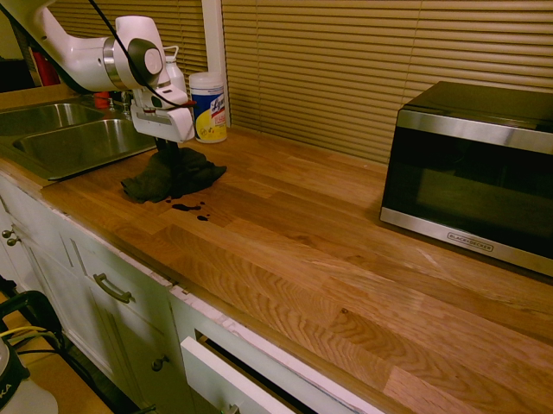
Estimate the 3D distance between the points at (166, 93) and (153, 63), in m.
0.08
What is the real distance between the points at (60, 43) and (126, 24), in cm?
12.5
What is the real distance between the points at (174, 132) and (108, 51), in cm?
19.6
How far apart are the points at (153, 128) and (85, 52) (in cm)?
21.5
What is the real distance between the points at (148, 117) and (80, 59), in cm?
20.0
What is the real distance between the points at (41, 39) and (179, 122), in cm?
26.3
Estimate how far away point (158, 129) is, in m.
0.79
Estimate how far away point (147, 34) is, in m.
0.67
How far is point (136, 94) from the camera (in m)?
0.73
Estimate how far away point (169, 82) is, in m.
0.75
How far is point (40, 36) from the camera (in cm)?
54.4
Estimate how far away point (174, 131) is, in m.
0.75
